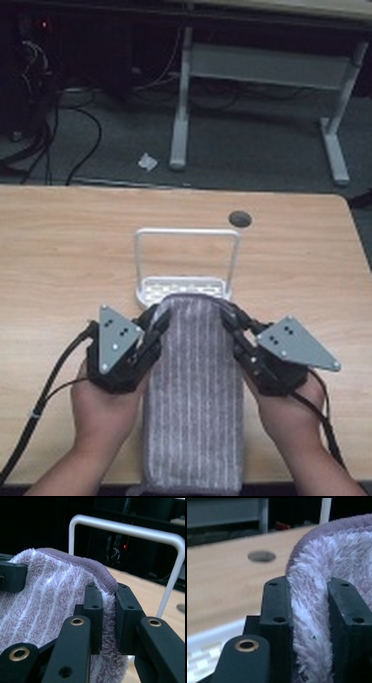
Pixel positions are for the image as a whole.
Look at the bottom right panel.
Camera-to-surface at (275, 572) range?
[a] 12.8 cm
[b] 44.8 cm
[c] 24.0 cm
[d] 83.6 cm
[b] 44.8 cm
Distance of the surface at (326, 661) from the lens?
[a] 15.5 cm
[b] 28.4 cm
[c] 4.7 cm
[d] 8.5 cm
[d] 8.5 cm
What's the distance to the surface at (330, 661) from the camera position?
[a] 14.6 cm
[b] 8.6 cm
[b] 8.6 cm
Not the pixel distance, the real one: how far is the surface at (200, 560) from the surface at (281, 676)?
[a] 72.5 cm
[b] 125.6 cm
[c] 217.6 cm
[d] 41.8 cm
[d] 41.8 cm
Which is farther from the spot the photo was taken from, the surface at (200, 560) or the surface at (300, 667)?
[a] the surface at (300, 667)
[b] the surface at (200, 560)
[b] the surface at (200, 560)
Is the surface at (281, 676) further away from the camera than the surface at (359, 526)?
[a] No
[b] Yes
[a] No
